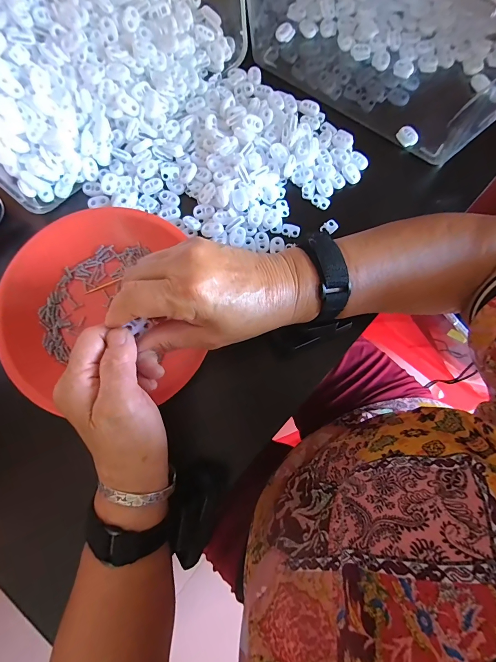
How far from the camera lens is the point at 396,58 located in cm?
36.6

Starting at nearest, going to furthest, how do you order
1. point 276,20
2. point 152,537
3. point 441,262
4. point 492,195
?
point 152,537, point 441,262, point 276,20, point 492,195

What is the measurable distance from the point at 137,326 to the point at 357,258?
0.176m

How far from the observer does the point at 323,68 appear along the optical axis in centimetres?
35.4

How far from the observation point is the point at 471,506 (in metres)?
0.200

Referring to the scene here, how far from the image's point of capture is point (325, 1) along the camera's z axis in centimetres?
37.0

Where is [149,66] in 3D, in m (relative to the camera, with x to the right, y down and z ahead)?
(-0.099, -0.266, 0.322)

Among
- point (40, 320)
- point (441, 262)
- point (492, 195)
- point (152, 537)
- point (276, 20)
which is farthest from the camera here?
point (492, 195)

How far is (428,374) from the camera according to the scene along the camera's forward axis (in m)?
0.631

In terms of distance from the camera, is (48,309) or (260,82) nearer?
(48,309)

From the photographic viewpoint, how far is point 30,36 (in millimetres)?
300

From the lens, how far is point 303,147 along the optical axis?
0.335m

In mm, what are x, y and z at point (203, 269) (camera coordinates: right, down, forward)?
(-28, -38, 198)

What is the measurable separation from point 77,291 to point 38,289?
0.034 metres

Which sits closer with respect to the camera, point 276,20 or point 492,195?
point 276,20

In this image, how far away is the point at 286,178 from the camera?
0.341 m

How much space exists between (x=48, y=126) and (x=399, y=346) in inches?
25.27

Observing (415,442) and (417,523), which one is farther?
(415,442)

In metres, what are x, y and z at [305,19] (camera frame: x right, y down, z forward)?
(0.067, -0.362, 0.372)

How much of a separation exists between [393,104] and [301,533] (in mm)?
443

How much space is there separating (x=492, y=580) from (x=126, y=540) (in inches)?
8.43

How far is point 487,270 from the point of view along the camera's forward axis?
0.257 m

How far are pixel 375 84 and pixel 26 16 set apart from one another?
1.131 feet
